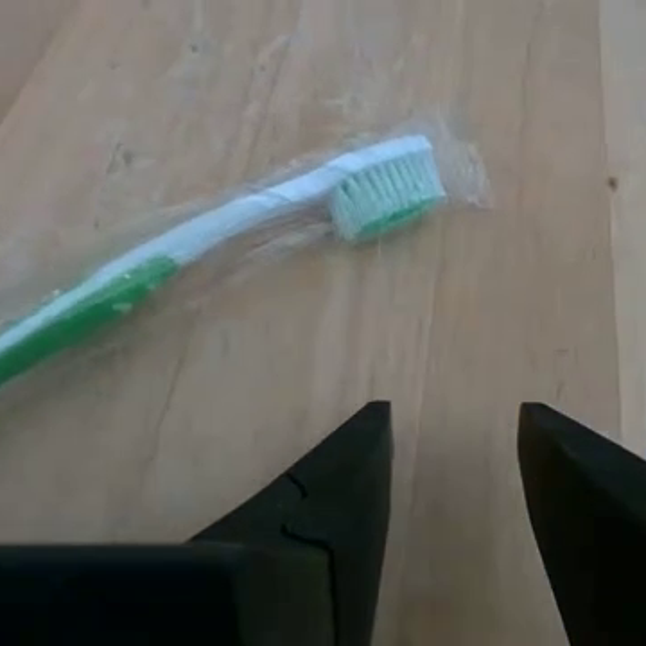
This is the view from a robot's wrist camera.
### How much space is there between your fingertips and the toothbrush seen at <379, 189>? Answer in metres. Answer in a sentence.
Distance from the claw tips to the toothbrush seen at <379, 189> is estimated at 0.053m.

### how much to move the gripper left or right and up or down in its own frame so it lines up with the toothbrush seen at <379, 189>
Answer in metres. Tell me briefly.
It's 0.014m left and 0.039m up in the gripper's frame.

